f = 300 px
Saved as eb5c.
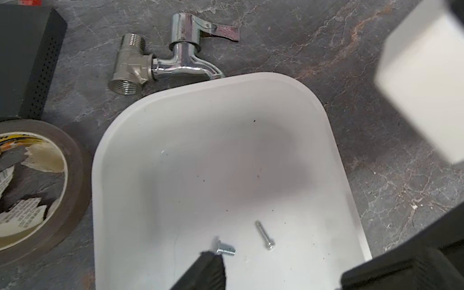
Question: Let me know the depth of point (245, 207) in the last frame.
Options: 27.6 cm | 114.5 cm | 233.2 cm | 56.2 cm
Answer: 27.6 cm

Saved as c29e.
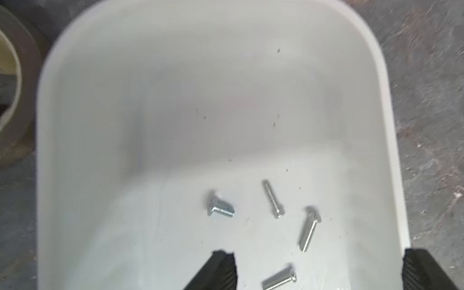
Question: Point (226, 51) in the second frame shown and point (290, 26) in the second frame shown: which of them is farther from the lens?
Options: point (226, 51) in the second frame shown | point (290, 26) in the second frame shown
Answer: point (226, 51) in the second frame shown

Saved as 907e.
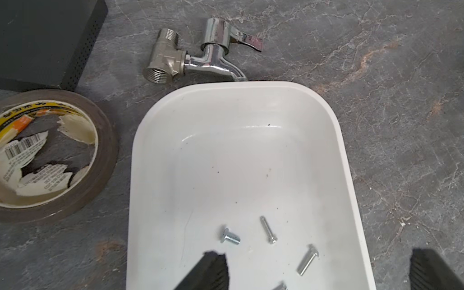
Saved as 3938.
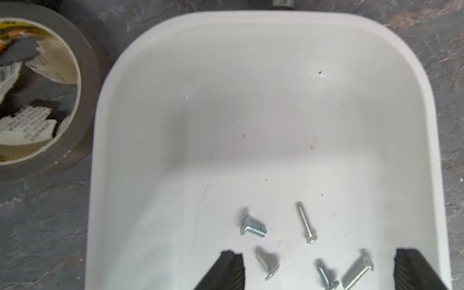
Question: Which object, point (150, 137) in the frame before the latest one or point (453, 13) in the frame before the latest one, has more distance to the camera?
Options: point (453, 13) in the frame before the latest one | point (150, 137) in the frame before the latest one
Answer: point (453, 13) in the frame before the latest one

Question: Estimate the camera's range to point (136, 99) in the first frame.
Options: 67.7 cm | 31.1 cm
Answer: 31.1 cm

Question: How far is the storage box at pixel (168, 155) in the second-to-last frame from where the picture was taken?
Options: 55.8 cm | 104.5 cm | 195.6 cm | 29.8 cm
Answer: 29.8 cm

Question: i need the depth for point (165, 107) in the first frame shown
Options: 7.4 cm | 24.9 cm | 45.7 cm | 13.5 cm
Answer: 24.9 cm

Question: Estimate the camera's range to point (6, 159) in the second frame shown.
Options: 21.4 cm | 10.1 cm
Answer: 21.4 cm

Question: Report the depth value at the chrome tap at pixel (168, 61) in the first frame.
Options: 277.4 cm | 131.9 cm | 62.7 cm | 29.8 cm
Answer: 29.8 cm

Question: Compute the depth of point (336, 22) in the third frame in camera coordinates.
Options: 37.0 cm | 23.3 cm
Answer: 37.0 cm

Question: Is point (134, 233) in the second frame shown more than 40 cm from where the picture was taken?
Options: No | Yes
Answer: No

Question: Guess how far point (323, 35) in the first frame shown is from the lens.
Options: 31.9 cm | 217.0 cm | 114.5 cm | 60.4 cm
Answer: 31.9 cm

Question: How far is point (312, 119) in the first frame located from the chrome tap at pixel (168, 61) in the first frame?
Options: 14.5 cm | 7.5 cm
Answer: 14.5 cm

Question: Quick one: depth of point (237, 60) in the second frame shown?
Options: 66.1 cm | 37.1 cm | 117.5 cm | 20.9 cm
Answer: 20.9 cm

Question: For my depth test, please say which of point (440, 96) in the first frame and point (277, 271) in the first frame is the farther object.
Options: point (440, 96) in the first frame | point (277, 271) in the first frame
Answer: point (277, 271) in the first frame

